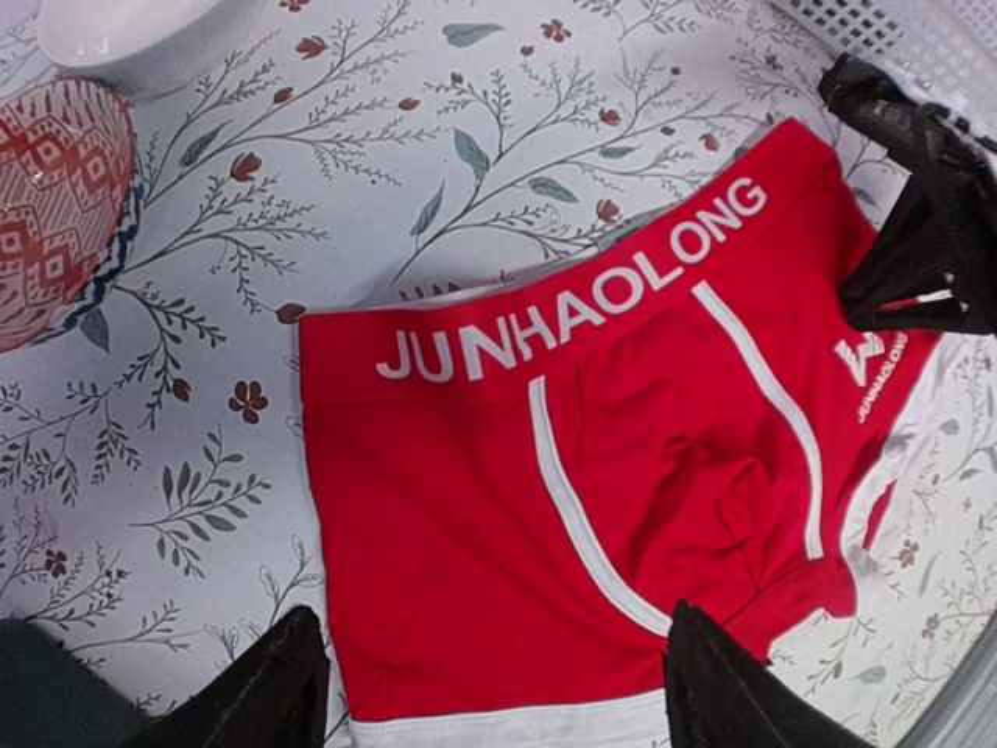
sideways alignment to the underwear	43mm to the right
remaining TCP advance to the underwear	112mm
